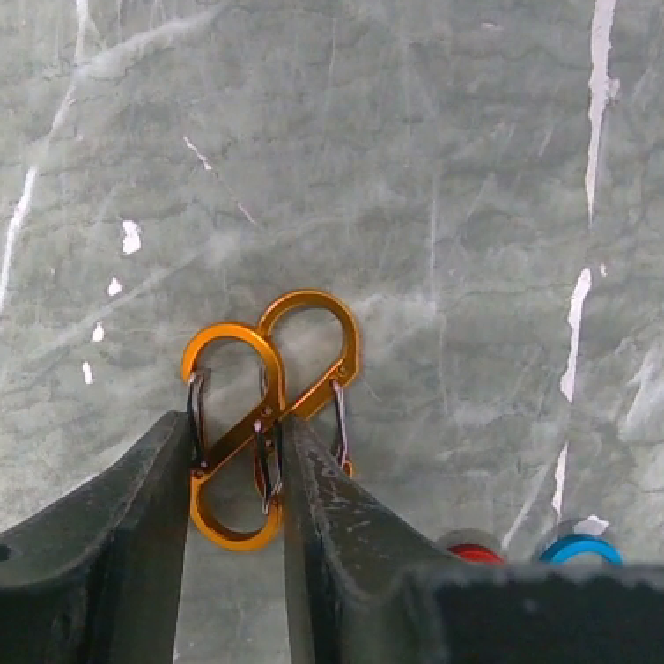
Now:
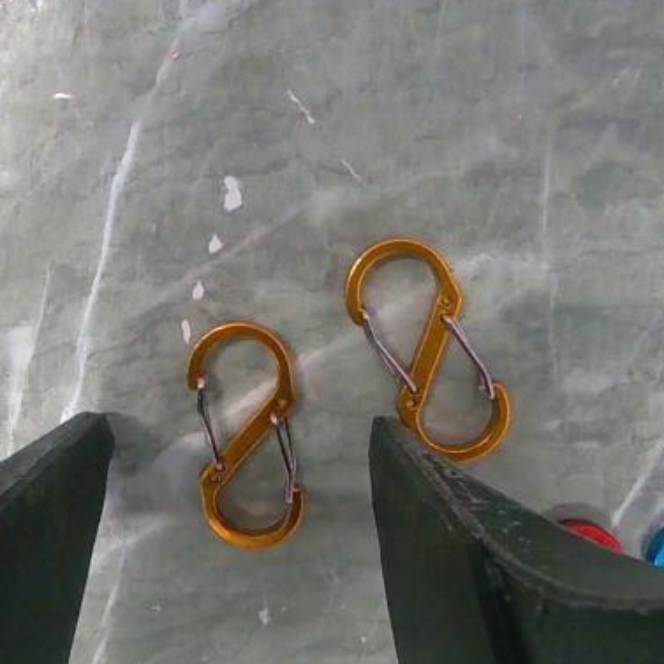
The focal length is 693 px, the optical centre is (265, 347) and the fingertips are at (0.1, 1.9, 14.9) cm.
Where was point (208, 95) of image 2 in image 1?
[105, 141]
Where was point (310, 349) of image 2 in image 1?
[211, 389]
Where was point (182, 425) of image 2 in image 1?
[84, 466]
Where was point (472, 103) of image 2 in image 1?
[362, 152]
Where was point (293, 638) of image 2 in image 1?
out of view
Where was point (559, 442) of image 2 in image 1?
[451, 472]
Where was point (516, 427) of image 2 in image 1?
[412, 458]
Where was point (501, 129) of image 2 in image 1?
[389, 177]
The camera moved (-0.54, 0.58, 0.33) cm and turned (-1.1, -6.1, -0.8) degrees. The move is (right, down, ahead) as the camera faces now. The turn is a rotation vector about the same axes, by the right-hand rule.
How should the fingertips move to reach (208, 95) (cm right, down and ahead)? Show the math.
Match in image 1: (105, 141)
Lens distortion: small
Without the rotation = (105, 141) rotated by (1.1, 6.1, 0.8) degrees = (183, 129)
Parallax in y = 129 - 95 = 34 px
Pixels from centre = 129 - 347 = -218 px
Depth = (focal length · move down - pixels from centre · move ahead) / parallax = (693 · 0.58 - (-218) · 0.33) / 34 = (401.94 - (-71.94)) / 34 = 473.88 / 34 = 13.9 cm
Right of the camera = (x - centre x) · depth / focal length = (208 - 265) · 13.9 / 693 = -1.1 cm
Down from the camera = (y - centre y) · depth / focal length = (95 - 347) · 13.9 / 693 = -5.1 cm
From the fingertips = (right, down, depth) - fingertips = (-1.1, -5.1, 13.9) - (0.1, 1.9, 14.9) = (-1.2, -7.0, -1.0) cm
If I closed now, would that point be between the fingertips? no
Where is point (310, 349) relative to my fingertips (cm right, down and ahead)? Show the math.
Match in image 1: (211, 389)
Lens distortion: small
Without the rotation = (211, 389) rotated by (1.1, 6.1, 0.8) degrees = (284, 375)
Parallax in x = 284 - 310 = -26 px
Pixels from centre = 284 - 265 = 19 px
Depth = (focal length · move right - pixels from centre · move ahead) / parallax = (693 · (-0.54) - 19 · 0.33) / (-26) = (-374.22 - 6.27) / (-26) = -380.49 / (-26) = 14.6 cm
Right of the camera = (x - centre x) · depth / focal length = (310 - 265) · 14.6 / 693 = 0.9 cm
Down from the camera = (y - centre y) · depth / focal length = (349 - 347) · 14.6 / 693 = 0.0 cm
From the fingertips = (right, down, depth) - fingertips = (0.9, 0.0, 14.6) - (0.1, 1.9, 14.9) = (0.8, -1.9, -0.3) cm
If I closed now, would that point be between the fingertips? maybe
